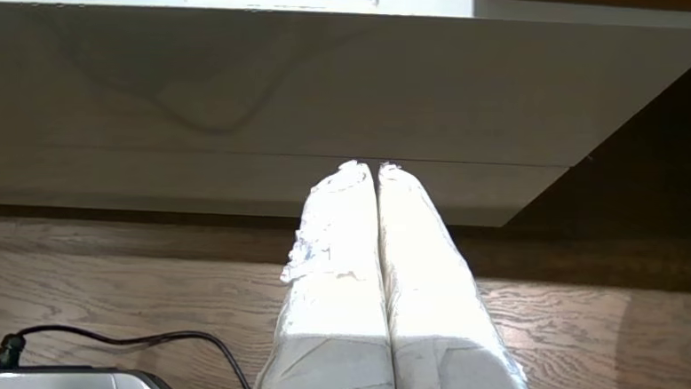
Which is the far one, the surface at column 511, row 145 or the brown wood-grain floor at column 18, row 288? Tell me briefly.

That would be the brown wood-grain floor at column 18, row 288.

What's the z-distance of the surface at column 647, row 171 from the camera? No need to be exact. Tell me briefly.

Maybe 96 cm.

By how much does the camera's distance to the surface at column 557, row 283 exceed its distance to the surface at column 12, row 86? No need to be exact. Tell me briefly.

About 44 cm.

how far is the brown wood-grain floor at column 18, row 288 from the surface at column 647, row 171 in real life
No need to be exact. Tell me briefly.

roughly 103 cm

Find the difference in distance from the camera, the surface at column 211, row 368 versus the surface at column 657, row 46. No need to be exact. Tell me briefly.

Close to 47 cm.

In this picture, how far from the camera is the surface at column 447, row 81? No need to be exact. Tell me briefly.

Approximately 43 cm.

what's the real distance the surface at column 557, row 283 to the surface at column 511, row 145
No need to be exact. Tell me briefly.

About 44 cm apart.

